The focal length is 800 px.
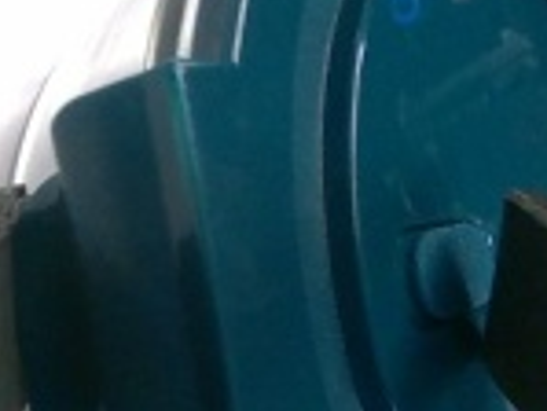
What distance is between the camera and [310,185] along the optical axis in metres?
0.09

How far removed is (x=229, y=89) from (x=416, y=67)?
4.0cm

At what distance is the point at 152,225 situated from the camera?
0.262ft

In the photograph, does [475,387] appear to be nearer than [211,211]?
No

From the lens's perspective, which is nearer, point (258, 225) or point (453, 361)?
point (258, 225)

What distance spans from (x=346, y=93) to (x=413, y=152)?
1.6 cm

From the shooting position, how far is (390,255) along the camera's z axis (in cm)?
9.9

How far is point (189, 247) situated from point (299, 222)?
1.5 cm

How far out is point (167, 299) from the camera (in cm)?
8.0

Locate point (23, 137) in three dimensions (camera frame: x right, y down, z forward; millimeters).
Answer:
(-50, -13, 156)

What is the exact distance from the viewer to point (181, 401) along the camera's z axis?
0.08 metres

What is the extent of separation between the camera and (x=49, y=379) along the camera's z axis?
0.314ft

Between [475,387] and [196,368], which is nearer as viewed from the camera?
[196,368]

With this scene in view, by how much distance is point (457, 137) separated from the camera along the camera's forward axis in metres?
0.12

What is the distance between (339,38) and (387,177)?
0.02 metres

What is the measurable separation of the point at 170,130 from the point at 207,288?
0.051 feet

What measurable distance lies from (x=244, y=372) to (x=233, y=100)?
0.090ft

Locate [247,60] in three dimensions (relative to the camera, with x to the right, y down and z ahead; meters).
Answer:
(-0.003, -0.015, 0.086)

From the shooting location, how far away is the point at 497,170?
133 millimetres

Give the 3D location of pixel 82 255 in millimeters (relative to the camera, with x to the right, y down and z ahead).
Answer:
(-21, 6, 87)

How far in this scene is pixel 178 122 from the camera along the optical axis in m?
0.08
